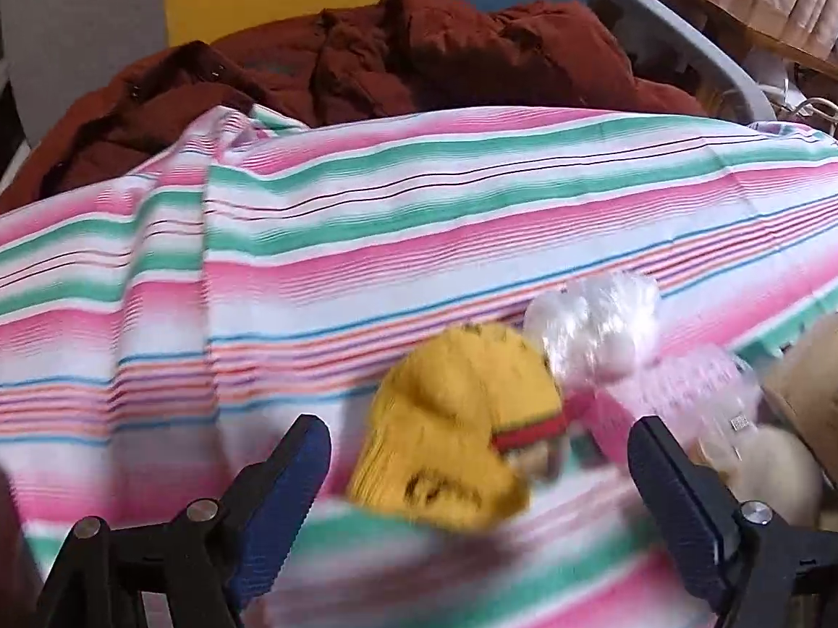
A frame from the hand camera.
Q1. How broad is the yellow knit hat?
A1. It measures about 5.1 centimetres.

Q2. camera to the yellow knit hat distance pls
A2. About 12.9 centimetres.

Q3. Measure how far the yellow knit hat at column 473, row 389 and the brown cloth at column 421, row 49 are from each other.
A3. Close to 41.9 centimetres.

